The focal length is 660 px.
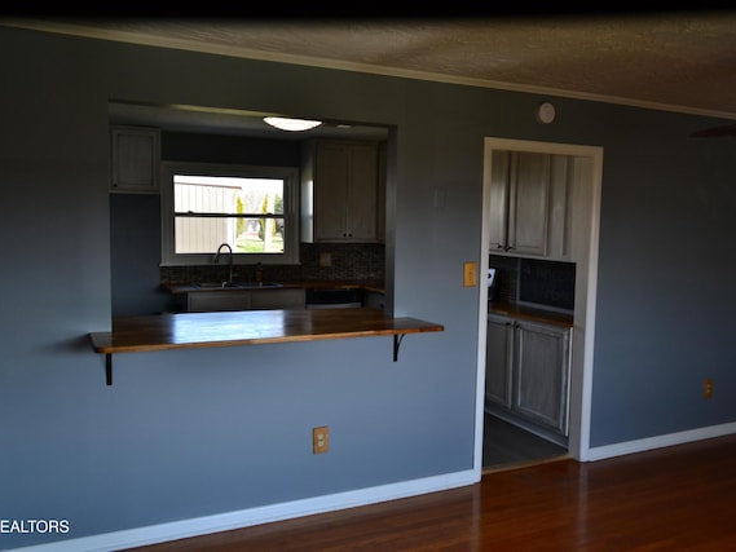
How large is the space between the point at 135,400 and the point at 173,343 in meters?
0.42

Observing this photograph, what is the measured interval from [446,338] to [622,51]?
1627 mm

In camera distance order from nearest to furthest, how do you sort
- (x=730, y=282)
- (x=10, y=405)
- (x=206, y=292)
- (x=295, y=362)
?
1. (x=10, y=405)
2. (x=295, y=362)
3. (x=730, y=282)
4. (x=206, y=292)

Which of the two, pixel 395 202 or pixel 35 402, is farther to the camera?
pixel 395 202

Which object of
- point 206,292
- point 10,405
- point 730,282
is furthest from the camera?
point 206,292

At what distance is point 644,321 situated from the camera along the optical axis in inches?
164

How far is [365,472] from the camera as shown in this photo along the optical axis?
334cm

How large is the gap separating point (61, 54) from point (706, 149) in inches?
150

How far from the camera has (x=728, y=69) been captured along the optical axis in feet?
10.2

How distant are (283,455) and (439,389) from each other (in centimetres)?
91

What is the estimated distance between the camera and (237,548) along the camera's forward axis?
2.86 meters

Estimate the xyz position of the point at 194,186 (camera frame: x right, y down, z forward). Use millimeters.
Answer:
(-1516, -781, 5726)

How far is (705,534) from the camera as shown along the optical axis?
309 centimetres

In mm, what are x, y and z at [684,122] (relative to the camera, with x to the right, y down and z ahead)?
(2016, -979, 4174)

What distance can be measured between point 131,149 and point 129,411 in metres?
3.06

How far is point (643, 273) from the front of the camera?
4118 mm

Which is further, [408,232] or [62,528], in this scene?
[408,232]

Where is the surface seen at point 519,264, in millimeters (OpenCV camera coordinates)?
(1184, -91, 5129)

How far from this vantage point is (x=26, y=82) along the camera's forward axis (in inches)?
101

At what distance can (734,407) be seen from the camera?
4594 mm

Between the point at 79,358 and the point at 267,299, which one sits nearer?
the point at 79,358

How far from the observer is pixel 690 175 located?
422 cm

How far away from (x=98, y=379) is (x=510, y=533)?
1987 millimetres
